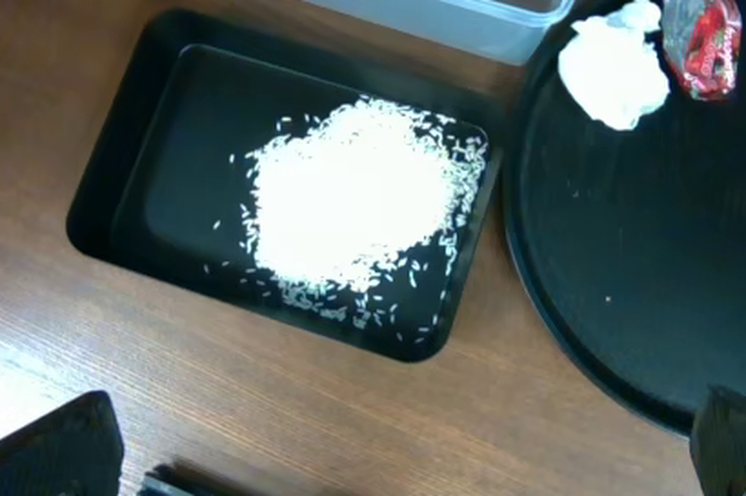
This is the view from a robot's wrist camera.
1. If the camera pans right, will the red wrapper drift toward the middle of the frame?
yes
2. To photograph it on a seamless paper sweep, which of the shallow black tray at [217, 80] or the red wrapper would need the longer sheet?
the shallow black tray
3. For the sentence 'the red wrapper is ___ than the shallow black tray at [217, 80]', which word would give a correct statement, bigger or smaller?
smaller
